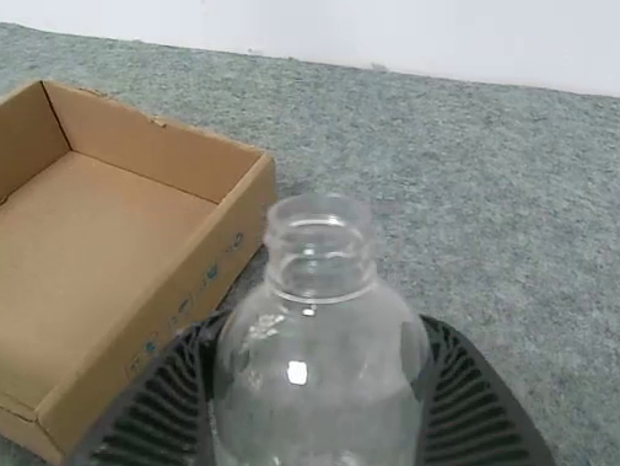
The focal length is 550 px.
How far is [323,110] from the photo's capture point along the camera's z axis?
376 mm

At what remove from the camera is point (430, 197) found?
0.322 meters

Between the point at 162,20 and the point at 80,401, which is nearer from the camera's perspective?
the point at 80,401

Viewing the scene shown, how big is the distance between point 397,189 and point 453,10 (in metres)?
0.144

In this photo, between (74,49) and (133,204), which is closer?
(133,204)

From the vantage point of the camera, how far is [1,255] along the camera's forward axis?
11.77 inches

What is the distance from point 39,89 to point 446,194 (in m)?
0.238

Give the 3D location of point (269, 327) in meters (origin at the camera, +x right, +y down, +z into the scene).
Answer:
(-0.008, 0.019, 0.111)

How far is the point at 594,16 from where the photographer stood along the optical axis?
35.3 centimetres

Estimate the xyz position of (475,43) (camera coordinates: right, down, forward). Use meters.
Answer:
(0.118, -0.135, 0.385)

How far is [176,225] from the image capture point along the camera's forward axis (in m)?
0.310

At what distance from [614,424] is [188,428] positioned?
21.3 centimetres

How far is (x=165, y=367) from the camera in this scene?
10.6 centimetres

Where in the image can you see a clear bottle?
(319, 274)

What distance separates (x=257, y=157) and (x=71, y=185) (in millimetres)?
125

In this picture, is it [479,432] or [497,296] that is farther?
[497,296]

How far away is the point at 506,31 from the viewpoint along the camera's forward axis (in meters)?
0.374

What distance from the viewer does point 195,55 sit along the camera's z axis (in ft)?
1.402
